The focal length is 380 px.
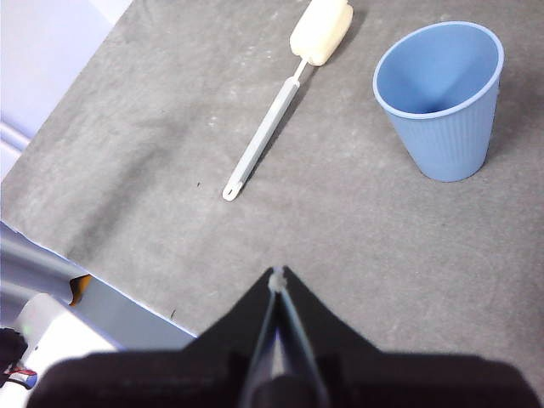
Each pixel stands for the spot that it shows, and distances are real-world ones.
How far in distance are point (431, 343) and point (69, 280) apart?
1.685 m

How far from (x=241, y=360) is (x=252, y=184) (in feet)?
1.204

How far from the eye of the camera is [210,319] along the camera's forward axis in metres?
0.374

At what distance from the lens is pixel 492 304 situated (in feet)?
0.897

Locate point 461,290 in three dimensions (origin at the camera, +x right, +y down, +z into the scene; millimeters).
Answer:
(136, 65, 287)

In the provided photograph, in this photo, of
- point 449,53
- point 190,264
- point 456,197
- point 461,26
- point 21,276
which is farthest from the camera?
point 21,276

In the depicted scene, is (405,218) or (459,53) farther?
(405,218)

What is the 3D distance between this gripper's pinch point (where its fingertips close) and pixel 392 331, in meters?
0.198

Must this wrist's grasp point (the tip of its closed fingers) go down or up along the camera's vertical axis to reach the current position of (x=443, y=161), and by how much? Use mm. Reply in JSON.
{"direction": "up", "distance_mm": 58}

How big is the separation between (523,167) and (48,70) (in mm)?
1267

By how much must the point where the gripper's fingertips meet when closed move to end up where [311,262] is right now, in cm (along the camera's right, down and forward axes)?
(3.0, 2.9, 21.9)

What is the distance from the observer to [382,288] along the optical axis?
1.029 ft

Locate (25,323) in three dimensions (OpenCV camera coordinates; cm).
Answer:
(-31.9, 15.2, 48.3)

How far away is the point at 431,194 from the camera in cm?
33.1

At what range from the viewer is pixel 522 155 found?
31.2 cm

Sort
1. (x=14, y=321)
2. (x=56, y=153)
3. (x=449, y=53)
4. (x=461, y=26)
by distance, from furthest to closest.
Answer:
1. (x=56, y=153)
2. (x=14, y=321)
3. (x=449, y=53)
4. (x=461, y=26)

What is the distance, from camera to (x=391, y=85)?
11.60 inches

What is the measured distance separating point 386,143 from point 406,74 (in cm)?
8.6

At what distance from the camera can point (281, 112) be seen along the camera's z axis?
1.457ft

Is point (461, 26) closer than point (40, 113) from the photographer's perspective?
Yes

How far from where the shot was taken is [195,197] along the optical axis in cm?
46.3

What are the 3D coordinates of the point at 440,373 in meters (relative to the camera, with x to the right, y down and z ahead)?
(0.023, 0.024, 0.055)

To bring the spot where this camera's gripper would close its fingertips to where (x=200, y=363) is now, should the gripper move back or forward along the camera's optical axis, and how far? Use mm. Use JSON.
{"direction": "back", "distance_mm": 78}

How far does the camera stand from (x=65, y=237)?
1.783 ft

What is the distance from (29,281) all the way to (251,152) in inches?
57.19

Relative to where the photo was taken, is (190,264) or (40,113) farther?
(40,113)

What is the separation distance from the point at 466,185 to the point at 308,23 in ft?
0.849
